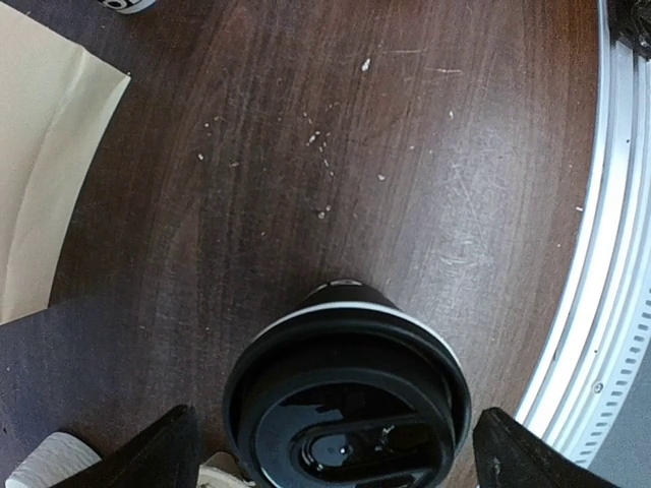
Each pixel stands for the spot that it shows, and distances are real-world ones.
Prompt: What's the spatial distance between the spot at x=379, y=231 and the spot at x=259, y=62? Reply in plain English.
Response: The segment joining the spot at x=379, y=231 and the spot at x=259, y=62 has a length of 139 mm.

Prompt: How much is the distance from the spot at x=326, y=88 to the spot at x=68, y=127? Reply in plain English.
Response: A string stretched from the spot at x=326, y=88 to the spot at x=68, y=127 would measure 177 mm.

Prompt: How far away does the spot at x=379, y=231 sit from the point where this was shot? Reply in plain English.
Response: The camera depth at the spot at x=379, y=231 is 214 mm.

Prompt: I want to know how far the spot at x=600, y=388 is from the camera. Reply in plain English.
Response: The camera is separated from the spot at x=600, y=388 by 222 mm.

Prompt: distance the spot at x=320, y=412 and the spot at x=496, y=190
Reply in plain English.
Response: Going straight from the spot at x=320, y=412 to the spot at x=496, y=190 covers 183 mm.

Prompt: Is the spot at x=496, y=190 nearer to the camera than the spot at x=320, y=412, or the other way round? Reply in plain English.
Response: Of the spot at x=496, y=190 and the spot at x=320, y=412, the one nearer the lens is the spot at x=320, y=412.

